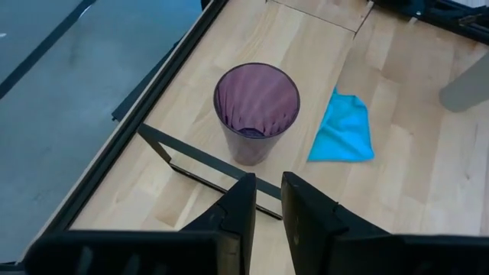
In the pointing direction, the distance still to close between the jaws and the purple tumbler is 9 inches.
